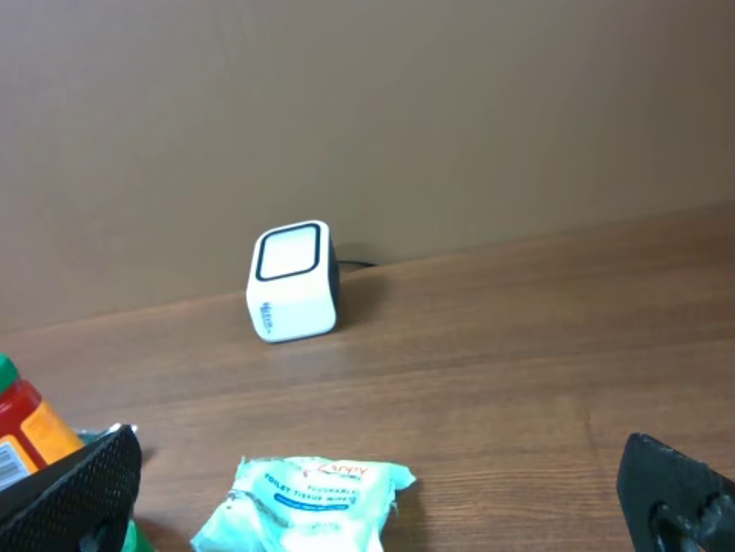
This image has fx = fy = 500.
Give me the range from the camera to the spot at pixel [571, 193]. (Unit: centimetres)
It's 57.4 centimetres away.

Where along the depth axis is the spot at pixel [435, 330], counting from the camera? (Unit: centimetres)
Maybe 47.6 centimetres.

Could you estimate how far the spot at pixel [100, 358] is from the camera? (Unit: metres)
Estimated at 0.606 metres.

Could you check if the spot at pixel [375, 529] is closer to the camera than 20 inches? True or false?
True

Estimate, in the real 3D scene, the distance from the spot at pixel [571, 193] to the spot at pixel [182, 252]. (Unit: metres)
0.500 metres

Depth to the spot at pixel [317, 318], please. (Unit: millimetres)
513 millimetres from the camera.

